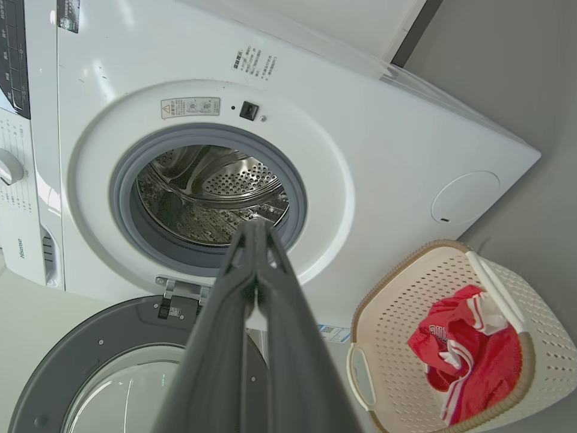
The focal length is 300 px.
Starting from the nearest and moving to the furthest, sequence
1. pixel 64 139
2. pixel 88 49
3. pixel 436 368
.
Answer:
pixel 88 49 < pixel 64 139 < pixel 436 368

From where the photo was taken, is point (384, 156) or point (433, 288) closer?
point (384, 156)

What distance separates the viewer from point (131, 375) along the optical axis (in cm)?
50.5

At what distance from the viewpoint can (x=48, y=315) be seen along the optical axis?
3.930 ft

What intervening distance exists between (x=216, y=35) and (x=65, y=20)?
0.174 m

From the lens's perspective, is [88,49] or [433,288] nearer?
[88,49]

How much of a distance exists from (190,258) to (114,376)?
25.4 cm

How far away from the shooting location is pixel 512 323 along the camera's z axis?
1.169 ft

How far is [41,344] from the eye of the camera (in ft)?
3.597

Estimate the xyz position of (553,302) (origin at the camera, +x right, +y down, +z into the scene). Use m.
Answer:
(0.389, 0.127, 0.470)

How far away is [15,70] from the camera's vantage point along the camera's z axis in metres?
0.326

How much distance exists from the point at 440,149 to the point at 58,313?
5.159ft

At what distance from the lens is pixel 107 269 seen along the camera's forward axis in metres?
0.558

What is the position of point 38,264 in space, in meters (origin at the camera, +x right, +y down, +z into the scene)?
(-0.503, 0.098, 0.534)

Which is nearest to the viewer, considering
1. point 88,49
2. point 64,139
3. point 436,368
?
point 88,49

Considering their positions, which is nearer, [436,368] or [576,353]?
[576,353]

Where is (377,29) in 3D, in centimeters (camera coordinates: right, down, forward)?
(25.7, -54.4, 88.3)

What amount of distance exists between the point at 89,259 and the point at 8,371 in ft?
3.198

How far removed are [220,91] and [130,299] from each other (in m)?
0.497

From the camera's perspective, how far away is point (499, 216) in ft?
1.898

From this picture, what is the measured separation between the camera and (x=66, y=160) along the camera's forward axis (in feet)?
1.327

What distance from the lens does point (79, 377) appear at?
1.558 feet

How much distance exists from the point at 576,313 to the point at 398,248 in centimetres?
25.9
